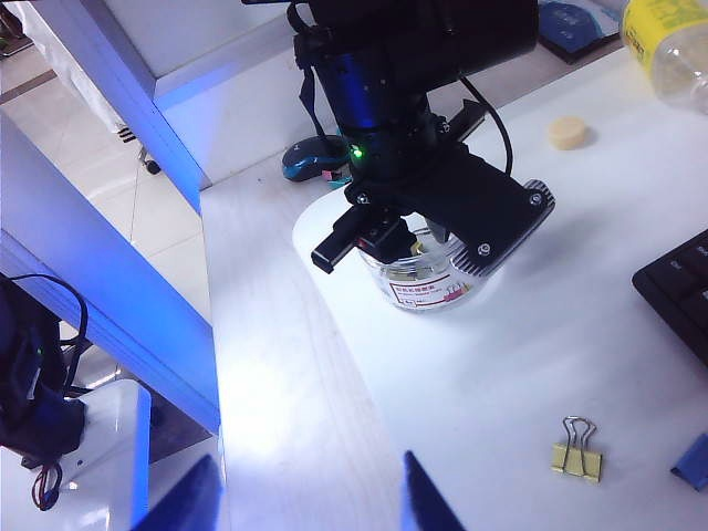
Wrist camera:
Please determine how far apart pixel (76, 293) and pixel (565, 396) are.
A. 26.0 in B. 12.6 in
A

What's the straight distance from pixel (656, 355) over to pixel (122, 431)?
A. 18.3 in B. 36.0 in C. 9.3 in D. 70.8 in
A

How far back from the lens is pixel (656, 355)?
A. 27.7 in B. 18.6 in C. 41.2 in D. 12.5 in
D

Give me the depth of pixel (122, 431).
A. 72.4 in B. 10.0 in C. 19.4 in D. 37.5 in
C

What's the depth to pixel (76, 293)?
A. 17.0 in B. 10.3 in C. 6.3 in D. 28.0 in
D

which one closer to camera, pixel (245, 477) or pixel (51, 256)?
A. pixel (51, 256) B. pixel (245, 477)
B

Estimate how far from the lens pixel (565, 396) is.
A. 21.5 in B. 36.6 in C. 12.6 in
C

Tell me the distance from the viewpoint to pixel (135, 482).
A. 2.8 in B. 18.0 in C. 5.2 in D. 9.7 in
B

